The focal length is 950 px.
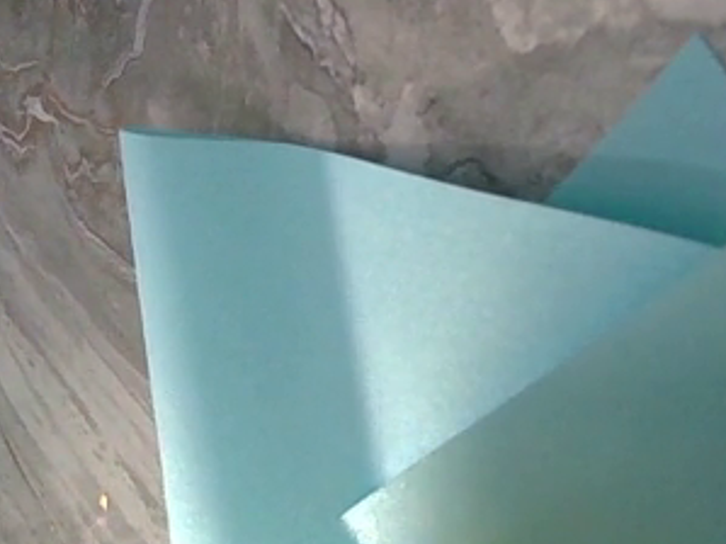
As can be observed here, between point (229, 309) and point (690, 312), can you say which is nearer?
point (690, 312)

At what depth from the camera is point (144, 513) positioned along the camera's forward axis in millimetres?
150

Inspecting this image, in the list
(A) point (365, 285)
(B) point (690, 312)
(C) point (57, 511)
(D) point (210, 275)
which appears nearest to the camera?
(B) point (690, 312)

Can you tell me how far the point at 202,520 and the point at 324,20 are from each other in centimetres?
6.7

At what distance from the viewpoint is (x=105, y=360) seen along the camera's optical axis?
14.9 cm

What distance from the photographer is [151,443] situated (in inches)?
5.55

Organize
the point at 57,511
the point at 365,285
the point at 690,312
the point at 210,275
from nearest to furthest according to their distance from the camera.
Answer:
the point at 690,312
the point at 365,285
the point at 210,275
the point at 57,511

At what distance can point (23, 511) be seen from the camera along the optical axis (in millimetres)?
207

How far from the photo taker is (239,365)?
108 millimetres

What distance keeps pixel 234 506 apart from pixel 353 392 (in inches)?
1.26

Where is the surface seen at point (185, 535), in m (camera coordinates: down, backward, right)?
(0.035, -0.126, -0.024)

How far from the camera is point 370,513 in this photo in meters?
0.094

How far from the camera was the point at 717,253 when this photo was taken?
5.9 centimetres

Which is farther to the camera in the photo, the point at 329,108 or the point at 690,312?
the point at 329,108

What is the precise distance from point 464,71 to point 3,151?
0.113m

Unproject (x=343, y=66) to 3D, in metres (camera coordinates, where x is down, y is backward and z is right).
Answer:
(-0.018, -0.087, -0.002)

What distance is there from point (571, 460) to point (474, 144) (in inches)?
1.02

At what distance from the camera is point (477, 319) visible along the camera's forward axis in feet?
0.254

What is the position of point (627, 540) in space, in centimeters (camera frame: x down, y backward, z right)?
(2.0, -7.0, 2.0)

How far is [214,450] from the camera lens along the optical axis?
0.116 m

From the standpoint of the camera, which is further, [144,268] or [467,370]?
[144,268]
